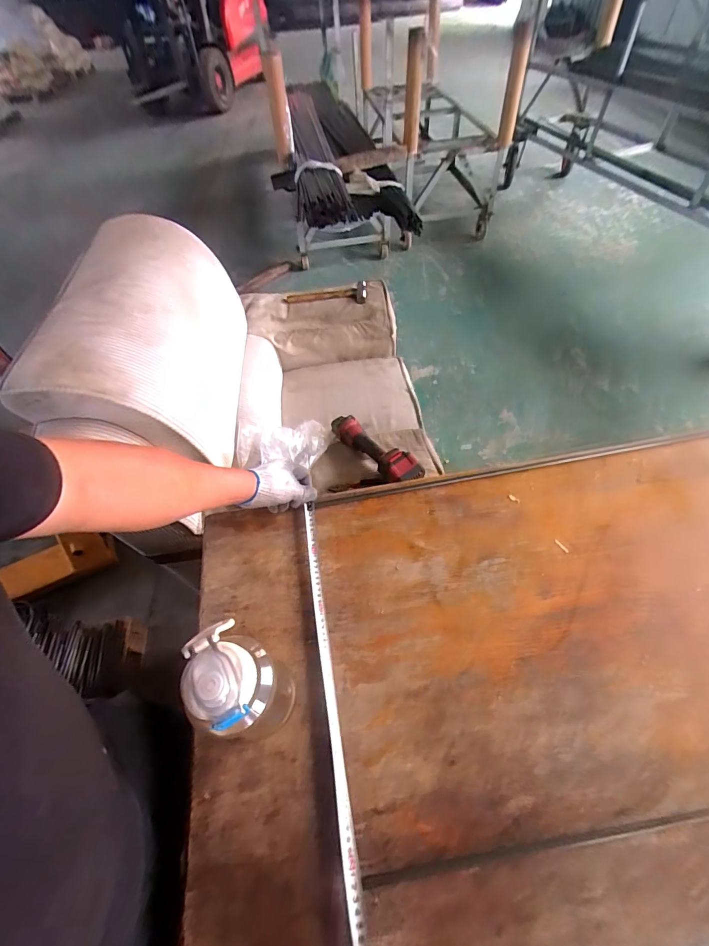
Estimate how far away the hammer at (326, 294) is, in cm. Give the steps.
Opposite edges: (284, 302), (367, 290)
True span across the line of sight ~ 33.8 cm
Apparent span = sqrt((367 - 284)**2 + (302 - 290)**2) = 84 px
Focal length ~ 390 px
Depth = focal length * true span / apparent span = 390 * 33.8 / 84 = 156.9 cm
